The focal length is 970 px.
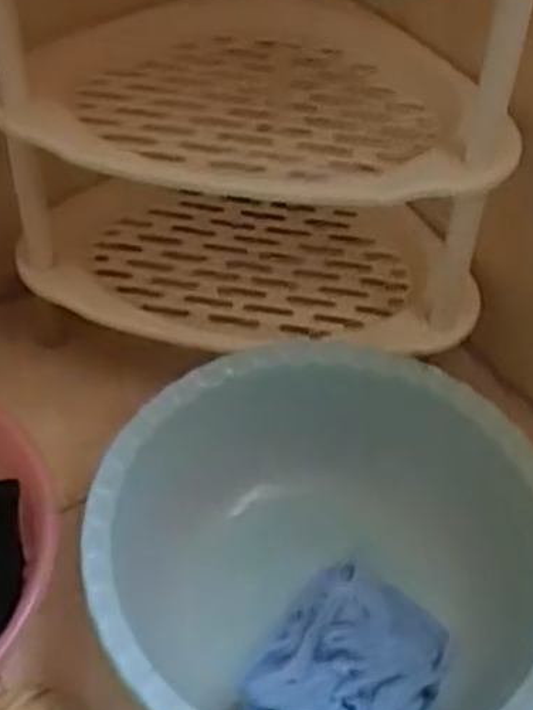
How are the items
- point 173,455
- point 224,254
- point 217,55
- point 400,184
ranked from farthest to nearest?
point 224,254 > point 217,55 > point 173,455 > point 400,184

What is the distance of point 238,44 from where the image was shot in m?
0.95

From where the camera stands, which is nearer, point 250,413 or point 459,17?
point 250,413

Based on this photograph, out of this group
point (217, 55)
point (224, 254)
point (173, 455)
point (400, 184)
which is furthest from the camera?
point (224, 254)

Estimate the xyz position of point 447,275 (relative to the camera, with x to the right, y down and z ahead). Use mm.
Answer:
(171, -76, 914)

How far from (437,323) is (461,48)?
31.0cm

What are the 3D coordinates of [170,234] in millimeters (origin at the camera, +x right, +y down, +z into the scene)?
(-107, -135, 1074)

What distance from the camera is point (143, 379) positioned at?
102.0 cm

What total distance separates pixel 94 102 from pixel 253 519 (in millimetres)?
413

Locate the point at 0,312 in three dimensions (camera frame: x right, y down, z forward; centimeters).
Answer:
(-29.3, -4.8, 106.5)

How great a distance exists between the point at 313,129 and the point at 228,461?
309 mm

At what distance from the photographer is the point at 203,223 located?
1.08 meters

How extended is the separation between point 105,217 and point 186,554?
1.344ft

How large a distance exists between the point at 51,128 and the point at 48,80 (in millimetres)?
106

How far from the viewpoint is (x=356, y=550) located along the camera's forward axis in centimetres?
87.1

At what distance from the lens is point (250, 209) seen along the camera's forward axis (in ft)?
3.57

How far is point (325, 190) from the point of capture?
790 millimetres

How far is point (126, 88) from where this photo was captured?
0.92 meters

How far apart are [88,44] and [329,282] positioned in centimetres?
35.1

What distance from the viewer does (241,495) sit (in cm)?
87.9

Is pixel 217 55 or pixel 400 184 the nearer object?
pixel 400 184

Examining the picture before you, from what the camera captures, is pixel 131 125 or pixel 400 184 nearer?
pixel 400 184

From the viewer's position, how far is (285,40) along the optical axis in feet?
3.25
